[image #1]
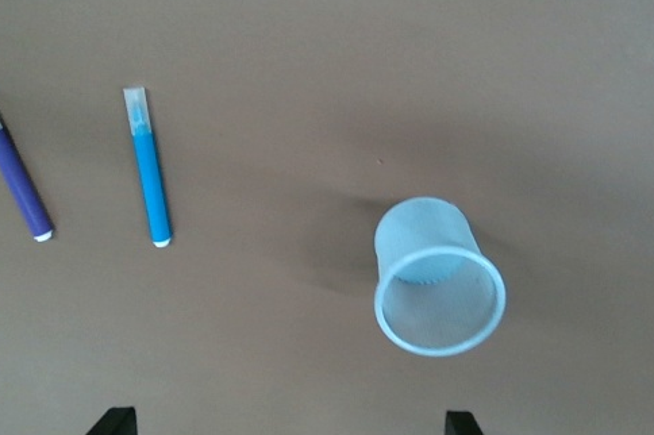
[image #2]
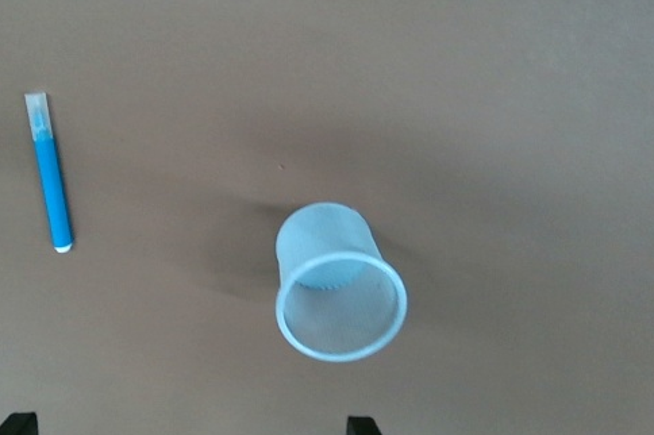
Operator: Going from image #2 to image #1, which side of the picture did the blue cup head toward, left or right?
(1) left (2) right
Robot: 2
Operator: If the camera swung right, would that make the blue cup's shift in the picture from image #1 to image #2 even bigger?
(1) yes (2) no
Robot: 1
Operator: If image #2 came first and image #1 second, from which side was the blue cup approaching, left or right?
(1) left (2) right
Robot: 1
